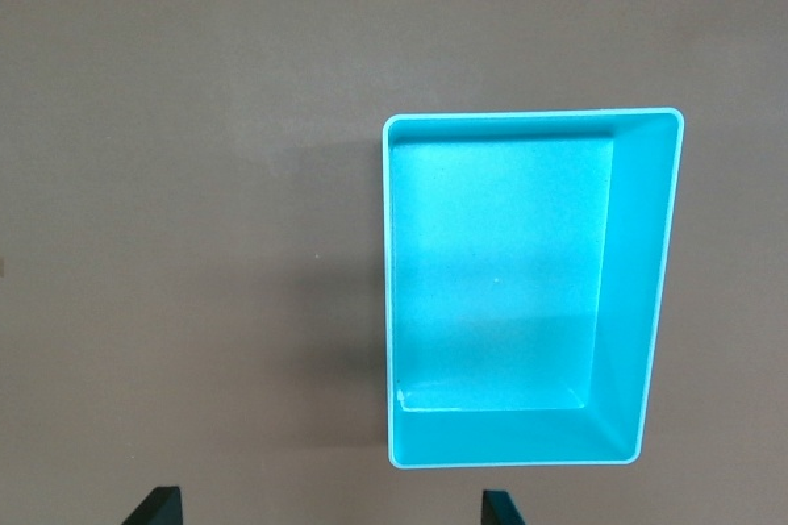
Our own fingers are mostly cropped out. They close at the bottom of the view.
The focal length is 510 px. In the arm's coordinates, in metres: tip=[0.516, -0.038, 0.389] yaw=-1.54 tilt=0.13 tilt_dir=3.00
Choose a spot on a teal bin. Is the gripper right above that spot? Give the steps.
Teal bin: at (529, 217)
Going straight down, the gripper lands at: (364, 284)
Offset right in the picture ≈ 0.171 m
Offset up in the picture ≈ 0.069 m
Picture right, in the arm's axes = (cos(yaw), sin(yaw)) = (cos(-1.54), sin(-1.54)) = (0.031, -1.000)
Picture up, in the arm's axes = (-sin(yaw), cos(yaw)) = (1.000, 0.031)
Move = offset right × picture right + offset up × picture up = 0.171 × (0.031, -1.000) + 0.069 × (1.000, 0.031) = (0.074, -0.169) m
Goal = tip + move = (0.516, -0.038) + (0.074, -0.169) = (0.590, -0.207) m
Distance to move = √(0.074² + (-0.169)²) = 0.184 m
Lined up (within 0.02 m)? 0.184 ≥ 0.02, so no
